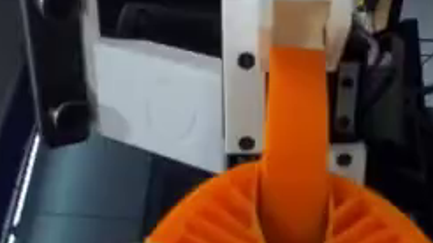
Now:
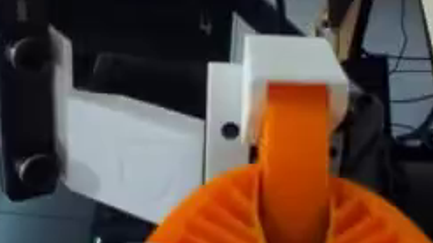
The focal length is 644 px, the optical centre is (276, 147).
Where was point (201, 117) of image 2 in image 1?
[218, 54]
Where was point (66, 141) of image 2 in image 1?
[95, 88]
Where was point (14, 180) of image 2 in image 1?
[49, 126]
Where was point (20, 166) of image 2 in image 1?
[53, 112]
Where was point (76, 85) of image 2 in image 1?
[103, 33]
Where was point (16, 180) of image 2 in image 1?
[51, 126]
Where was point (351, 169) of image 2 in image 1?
[371, 106]
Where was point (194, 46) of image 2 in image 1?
hidden
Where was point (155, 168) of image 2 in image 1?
[179, 106]
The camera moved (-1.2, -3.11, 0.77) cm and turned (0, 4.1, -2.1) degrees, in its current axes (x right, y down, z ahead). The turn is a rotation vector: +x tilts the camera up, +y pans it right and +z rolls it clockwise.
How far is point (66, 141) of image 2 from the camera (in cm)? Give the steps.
Match in image 1: (95, 88)
Lens distortion: small
With the camera's turn undone = (95, 88) rotated by (0, -4.1, 2.1) degrees = (47, 79)
Shift in y = 79 - 141 = -62 px
Pixels from centre = 79 - 147 = -68 px
Depth = (focal length * move down - pixels from centre * move ahead) / shift = (644 * (-3.11) - (-68) * 0.77) / (-62) = (-2002.84 - (-52.36)) / (-62) = -1950.48 / (-62) = 31.5 cm
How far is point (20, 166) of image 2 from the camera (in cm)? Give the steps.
Match in image 1: (53, 112)
Lens distortion: small
With the camera's turn undone = (53, 112) rotated by (0, -4.1, 2.1) degrees = (1, 102)
Shift in y = 102 - 166 = -64 px
Pixels from centre = 102 - 147 = -45 px
Depth = (focal length * move down - pixels from centre * move ahead) / shift = (644 * (-3.11) - (-45) * 0.77) / (-64) = (-2002.84 - (-34.65)) / (-64) = -1968.19 / (-64) = 30.8 cm
